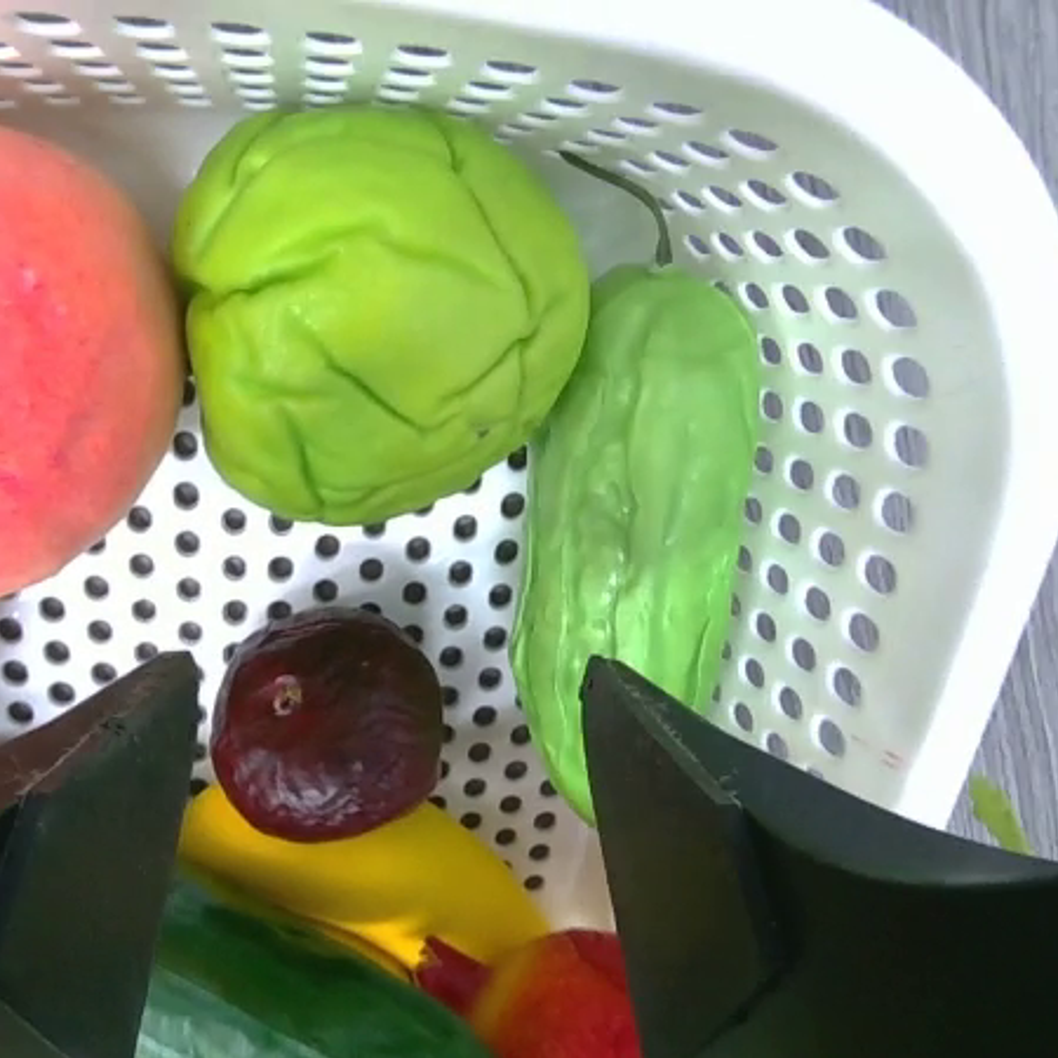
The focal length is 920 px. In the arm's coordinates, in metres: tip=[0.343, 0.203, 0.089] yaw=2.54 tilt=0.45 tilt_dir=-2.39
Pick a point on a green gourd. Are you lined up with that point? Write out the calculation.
Green gourd: pixel (635, 541)
Where the gripper would land: (359, 517)
Error right in the image ≈ 0.048 m
Error up in the image ≈ 0.013 m (measured parallel to the ground, though from here the point appears below the landing spot)
Image right, in the arm's axes = (cos(yaw), sin(yaw)) = (cos(2.54), sin(2.54)) = (-0.824, 0.566)
Image up, in the arm's axes = (-sin(yaw), cos(yaw)) = (-0.566, -0.824)
Move = error right * image right + error up * image up = 0.048 * (-0.824, 0.566) + 0.013 * (-0.566, -0.824) = (-0.047, 0.016) m
Target = tip + move = (0.343, 0.203) + (-0.047, 0.016) = (0.296, 0.219) m
Length of the move = sqrt((-0.047)^2 + 0.016^2) = 0.050 m
Lined up (within 0.02 m)? 0.050 >= 0.02, so no
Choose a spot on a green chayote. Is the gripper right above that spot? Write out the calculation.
Green chayote: pixel (377, 306)
Where the gripper would land: (359, 517)
Error right in the image ≈ -0.001 m
Error up in the image ≈ 0.058 m
Image right, in the arm's axes = (cos(yaw), sin(yaw)) = (cos(2.54), sin(2.54)) = (-0.824, 0.566)
Image up, in the arm's axes = (-sin(yaw), cos(yaw)) = (-0.566, -0.824)
Move = error right * image right + error up * image up = -0.001 * (-0.824, 0.566) + 0.058 * (-0.566, -0.824) = (-0.032, -0.048) m
Target = tip + move = (0.343, 0.203) + (-0.032, -0.048) = (0.311, 0.155) m
Length of the move = sqrt((-0.032)^2 + (-0.048)^2) = 0.058 m
Lined up (within 0.02 m)? 0.058 >= 0.02, so no
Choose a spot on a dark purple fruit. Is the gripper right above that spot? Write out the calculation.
Dark purple fruit: pixel (330, 722)
Where the gripper would land: (359, 517)
Error right in the image ≈ -0.008 m
Error up in the image ≈ -0.029 m
Image right, in the arm's axes = (cos(yaw), sin(yaw)) = (cos(2.54), sin(2.54)) = (-0.824, 0.566)
Image up, in the arm's axes = (-sin(yaw), cos(yaw)) = (-0.566, -0.824)
Move = error right * image right + error up * image up = -0.008 * (-0.824, 0.566) + (-0.029) * (-0.566, -0.824) = (0.023, 0.019) m
Target = tip + move = (0.343, 0.203) + (0.023, 0.019) = (0.366, 0.222) m
Length of the move = sqrt(0.023^2 + 0.019^2) = 0.030 m
Lined up (within 0.02 m)? 0.030 >= 0.02, so no
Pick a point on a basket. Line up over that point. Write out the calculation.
Basket: pixel (965, 283)
Where the gripper would land: (359, 517)
Error right in the image ≈ 0.074 m
Error up in the image ≈ 0.063 m
Image right, in the arm's axes = (cos(yaw), sin(yaw)) = (cos(2.54), sin(2.54)) = (-0.824, 0.566)
Image up, in the arm's axes = (-sin(yaw), cos(yaw)) = (-0.566, -0.824)
Move = error right * image right + error up * image up = 0.074 * (-0.824, 0.566) + 0.063 * (-0.566, -0.824) = (-0.097, -0.010) m
Target = tip + move = (0.343, 0.203) + (-0.097, -0.010) = (0.246, 0.193) m
Length of the move = sqrt((-0.097)^2 + (-0.010)^2) = 0.098 m
Lined up before moving (within 0.02 m)? 0.098 >= 0.02, so no
